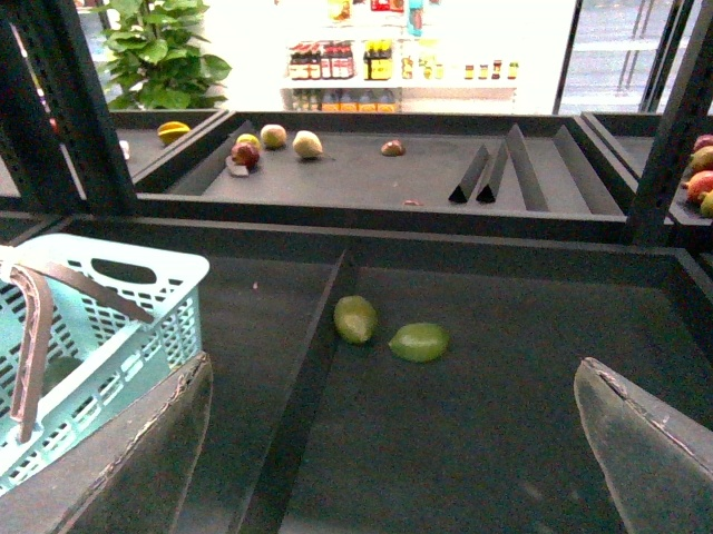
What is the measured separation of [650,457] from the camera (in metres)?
0.08

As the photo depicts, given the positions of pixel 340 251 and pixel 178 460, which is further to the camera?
pixel 340 251

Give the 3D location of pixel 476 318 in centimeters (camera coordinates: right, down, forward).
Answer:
(19.5, 7.7, 72.7)

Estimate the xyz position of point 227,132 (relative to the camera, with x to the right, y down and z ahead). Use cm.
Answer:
(-45.8, -49.4, 156.6)

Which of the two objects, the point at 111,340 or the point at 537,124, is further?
the point at 537,124

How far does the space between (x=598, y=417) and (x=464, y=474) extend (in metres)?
0.47

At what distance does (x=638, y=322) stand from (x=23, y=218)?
1196mm

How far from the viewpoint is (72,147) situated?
2.819ft

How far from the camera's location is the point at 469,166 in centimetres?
124.6

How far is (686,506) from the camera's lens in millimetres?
71

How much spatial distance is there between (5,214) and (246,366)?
71.6 cm

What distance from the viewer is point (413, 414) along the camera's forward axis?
574 mm

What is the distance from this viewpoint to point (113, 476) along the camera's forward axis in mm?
65

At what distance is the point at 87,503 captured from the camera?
61 mm

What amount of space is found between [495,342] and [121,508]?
0.66m

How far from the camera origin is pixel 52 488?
6.2 centimetres

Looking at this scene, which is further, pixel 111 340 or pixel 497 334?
pixel 497 334

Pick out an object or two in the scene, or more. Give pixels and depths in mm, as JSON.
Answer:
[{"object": "basket", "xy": [106, 323], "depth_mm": 618}]
